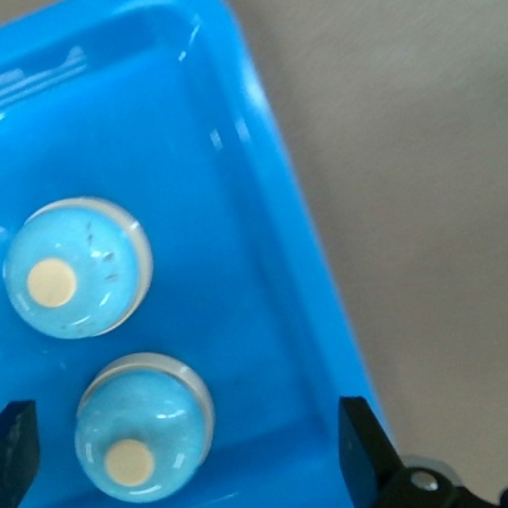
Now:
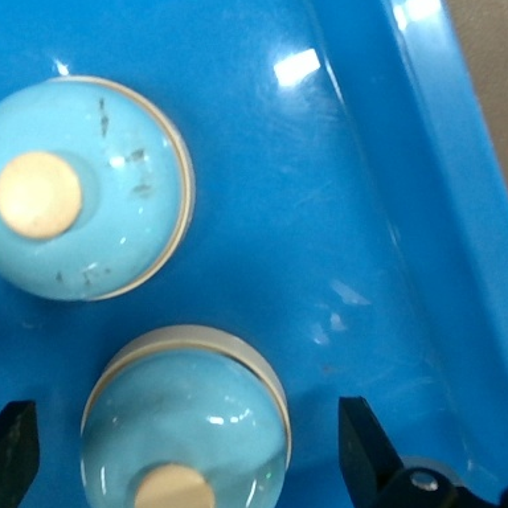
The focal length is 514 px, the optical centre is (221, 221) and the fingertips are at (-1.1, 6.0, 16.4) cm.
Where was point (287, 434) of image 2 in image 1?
[211, 424]
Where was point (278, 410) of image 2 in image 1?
[201, 408]
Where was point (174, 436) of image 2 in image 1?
[131, 423]
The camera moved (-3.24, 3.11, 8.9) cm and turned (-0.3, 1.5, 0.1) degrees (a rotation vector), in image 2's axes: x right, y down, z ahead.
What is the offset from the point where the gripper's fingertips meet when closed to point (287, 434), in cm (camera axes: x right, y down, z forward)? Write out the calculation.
In image 1: (211, 424)
Lens distortion: small
Corrected for the turn = (211, 424) rotated by (0.3, -1.5, -0.1) degrees = (198, 421)
Disparity in x = 198 - 287 = -89 px
Pixels from centre = 198 - 221 = -23 px
Depth = (focal length × move right - pixels from centre × move ahead) / disparity = (514 × (-3.24) - (-23) × 8.9) / (-89) = (-1665.36 - (-204.7)) / (-89) = -1460.66 / (-89) = 16.4 cm
Right of the camera = (x - centre x) × depth / focal length = (287 - 221) × 16.4 / 514 = 2.1 cm
Down from the camera = (y - centre y) × depth / focal length = (434 - 221) × 16.4 / 514 = 6.8 cm
Offset = (right, down, depth) - fingertips = (2.1, 6.8, 16.4) - (-1.1, 6.0, 16.4) = (3.2, 0.8, 0.0) cm
Is that point where the fingertips would close? maybe
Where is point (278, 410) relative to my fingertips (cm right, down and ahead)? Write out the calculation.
In image 1: (201, 408)
Lens distortion: small
Corrected for the turn = (201, 408) rotated by (0.3, -1.5, -0.1) degrees = (188, 405)
Disparity in x = 188 - 278 = -90 px
Pixels from centre = 188 - 221 = -33 px
Depth = (focal length × move right - pixels from centre × move ahead) / disparity = (514 × (-3.24) - (-33) × 8.9) / (-90) = (-1665.36 - (-293.7)) / (-90) = -1371.66 / (-90) = 15.2 cm
Right of the camera = (x - centre x) × depth / focal length = (278 - 221) × 15.2 / 514 = 1.7 cm
Down from the camera = (y - centre y) × depth / focal length = (410 - 221) × 15.2 / 514 = 5.6 cm
Offset = (right, down, depth) - fingertips = (1.7, 5.6, 15.2) - (-1.1, 6.0, 16.4) = (2.8, -0.4, -1.2) cm
Is that point where the fingertips would close? maybe
